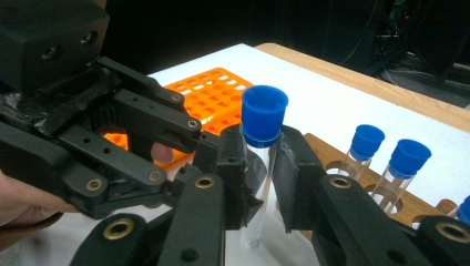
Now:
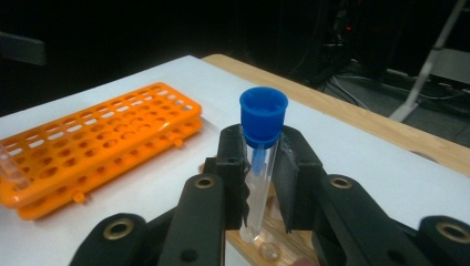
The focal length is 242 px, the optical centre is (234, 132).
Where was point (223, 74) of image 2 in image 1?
[279, 62]
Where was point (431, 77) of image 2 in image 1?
out of view
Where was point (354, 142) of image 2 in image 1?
[436, 138]
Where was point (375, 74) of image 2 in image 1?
[437, 69]
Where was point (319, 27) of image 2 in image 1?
[375, 16]
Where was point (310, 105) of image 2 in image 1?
[377, 97]
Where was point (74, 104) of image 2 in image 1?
hidden
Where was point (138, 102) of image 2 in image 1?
[199, 86]
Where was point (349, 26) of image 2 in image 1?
[408, 14]
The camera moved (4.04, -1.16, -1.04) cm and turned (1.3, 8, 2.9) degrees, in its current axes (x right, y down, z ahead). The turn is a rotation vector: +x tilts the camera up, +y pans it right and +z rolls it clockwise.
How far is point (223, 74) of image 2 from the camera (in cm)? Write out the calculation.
In image 1: (279, 62)
Lens distortion: small
With the camera's turn undone = (279, 62) rotated by (-1.3, -8, -2.9) degrees = (241, 68)
Disparity in x = 241 - 223 = 18 px
Pixels from centre = 241 - 234 = 7 px
Depth = (focal length × move right - pixels from centre × move ahead) / disparity = (242 × 4.04 - 7 × (-1.04)) / 18 = (977.68 - (-7.28)) / 18 = 984.96 / 18 = 54.7 cm
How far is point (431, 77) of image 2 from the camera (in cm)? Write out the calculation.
In image 1: out of view, so can't triangulate
Estimated depth ≈ 173.8 cm
